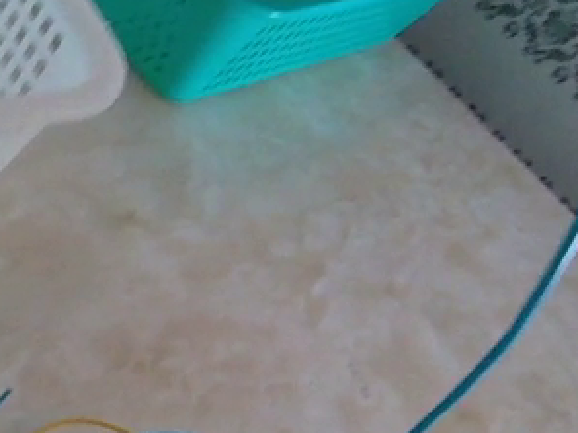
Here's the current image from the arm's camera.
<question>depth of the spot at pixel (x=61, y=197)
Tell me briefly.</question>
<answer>It's roughly 38.5 cm from the lens.</answer>
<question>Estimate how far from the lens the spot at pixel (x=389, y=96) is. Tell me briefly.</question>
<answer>It's roughly 63.5 cm from the lens.</answer>
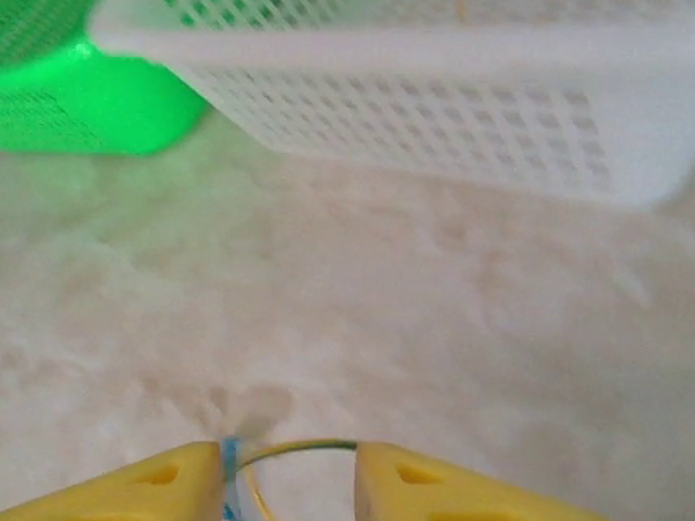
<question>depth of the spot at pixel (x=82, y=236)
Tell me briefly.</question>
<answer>It's roughly 35.3 cm from the lens.</answer>
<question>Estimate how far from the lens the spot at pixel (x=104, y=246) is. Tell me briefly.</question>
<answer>It's roughly 33.9 cm from the lens.</answer>
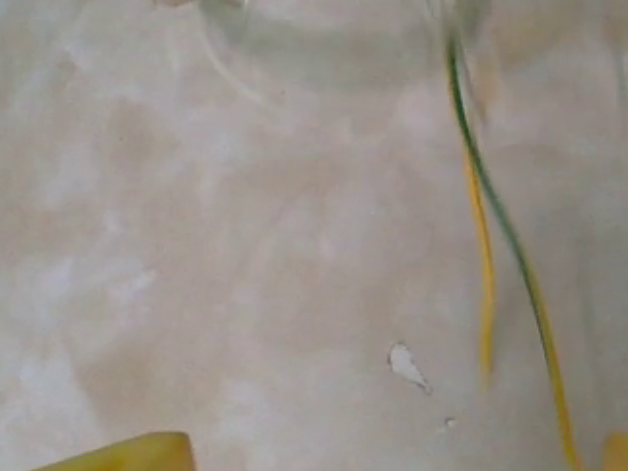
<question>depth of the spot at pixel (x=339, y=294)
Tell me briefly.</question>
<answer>It's roughly 16.6 cm from the lens.</answer>
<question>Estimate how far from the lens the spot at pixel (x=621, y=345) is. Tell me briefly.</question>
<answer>It's roughly 13.1 cm from the lens.</answer>
